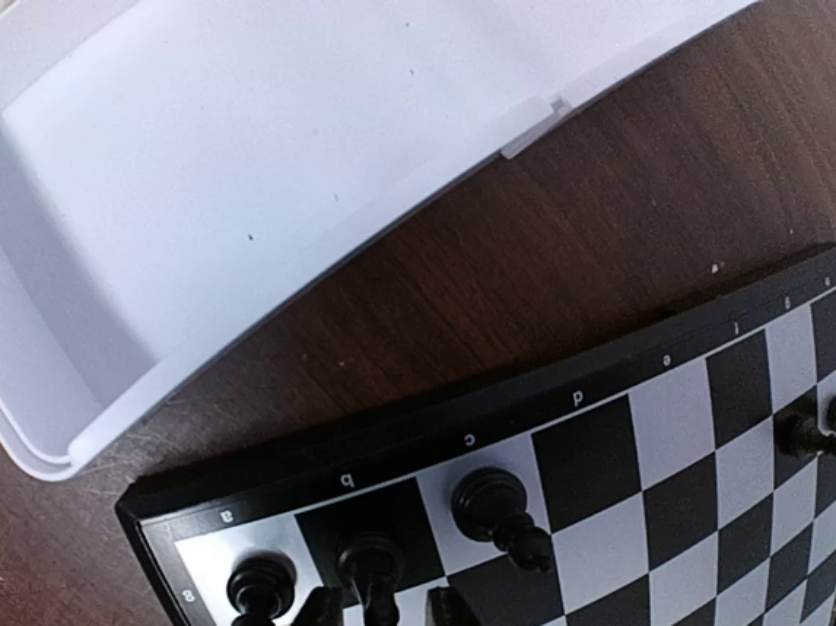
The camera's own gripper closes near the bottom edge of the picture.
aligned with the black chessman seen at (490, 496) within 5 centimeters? yes
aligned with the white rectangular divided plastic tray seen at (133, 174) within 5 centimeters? no
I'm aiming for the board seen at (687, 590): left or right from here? right
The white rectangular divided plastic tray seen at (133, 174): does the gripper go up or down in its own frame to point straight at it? up
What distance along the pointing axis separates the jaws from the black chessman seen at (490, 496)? roughly 2.6 centimeters
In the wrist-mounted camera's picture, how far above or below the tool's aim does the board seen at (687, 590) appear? down: 4.6 centimeters
